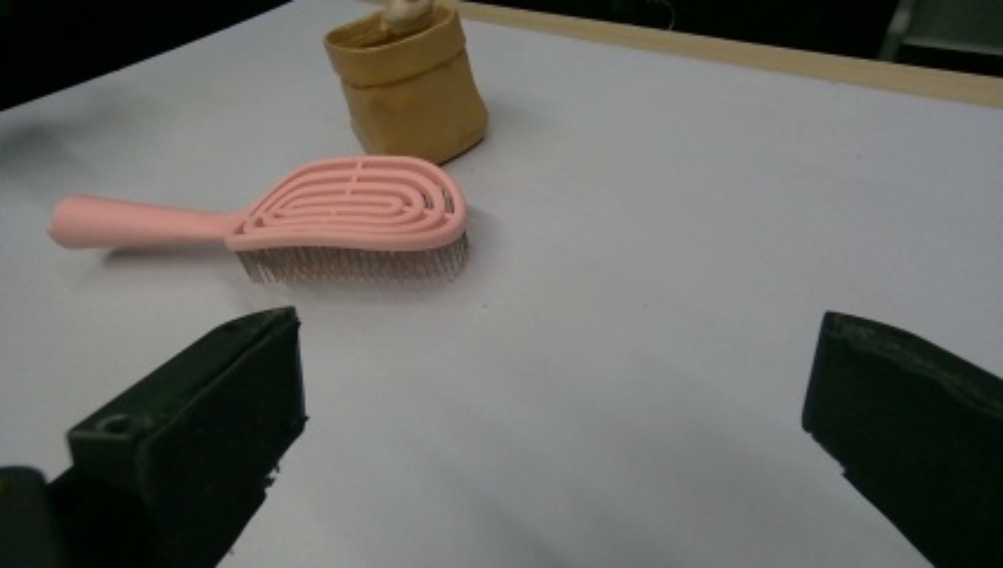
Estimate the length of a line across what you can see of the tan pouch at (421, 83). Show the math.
Actual span ≈ 7.4 cm
Endpoints: (349, 107), (470, 67)
Span in pixels = √((470 - 349)² + (107 - 67)²) = 127 px
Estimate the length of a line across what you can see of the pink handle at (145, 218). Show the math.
Actual span ≈ 2.1 cm
Endpoints: (145, 204), (145, 244)
Span in pixels = 244 - 204 = 40 px
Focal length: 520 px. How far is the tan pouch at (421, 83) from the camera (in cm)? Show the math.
Distance from the camera = focal length × actual span / span in pixels = 520 × 7.4 / 127 = 30.3 cm
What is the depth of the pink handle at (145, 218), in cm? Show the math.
Distance from the camera = focal length × actual span / span in pixels = 520 × 2.1 / 40 = 27.3 cm
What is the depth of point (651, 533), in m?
0.156
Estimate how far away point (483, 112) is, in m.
0.327
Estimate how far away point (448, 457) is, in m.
0.183
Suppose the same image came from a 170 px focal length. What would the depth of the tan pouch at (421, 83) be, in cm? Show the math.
Distance from the camera = focal length × actual span / span in pixels = 170 × 7.4 / 127 = 9.9 cm
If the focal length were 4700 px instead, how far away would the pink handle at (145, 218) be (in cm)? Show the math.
Distance from the camera = focal length × actual span / span in pixels = 4700 × 2.1 / 40 = 246.8 cm
